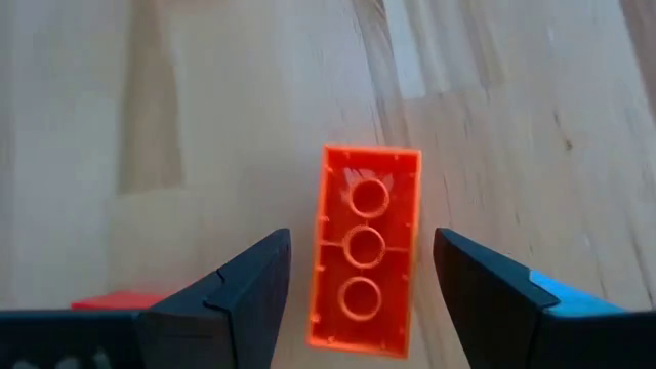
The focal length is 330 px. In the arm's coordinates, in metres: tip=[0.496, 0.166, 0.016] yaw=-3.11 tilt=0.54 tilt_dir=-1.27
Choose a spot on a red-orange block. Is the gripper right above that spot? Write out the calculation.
Red-orange block: pixel (365, 263)
Going straight down, the gripper lands at: (365, 241)
Error right in the picture ≈ 0.000 m
Error up in the picture ≈ -0.006 m
Picture right, in the arm's axes = (cos(yaw), sin(yaw)) = (cos(-3.11), sin(-3.11)) = (-1.000, -0.032)
Picture up, in the arm's axes = (-sin(yaw), cos(yaw)) = (0.032, -1.000)
Move = error right × picture right + error up × picture up = 0.000 × (-1.000, -0.032) + (-0.006) × (0.032, -1.000) = (0.000, 0.006) m
Target = tip + move = (0.496, 0.166) + (0.000, 0.006) = (0.496, 0.172) m
Length of the move = √(0.000² + 0.006²) = 0.006 m
Lined up (within 0.02 m)? 0.006 < 0.02, so yes
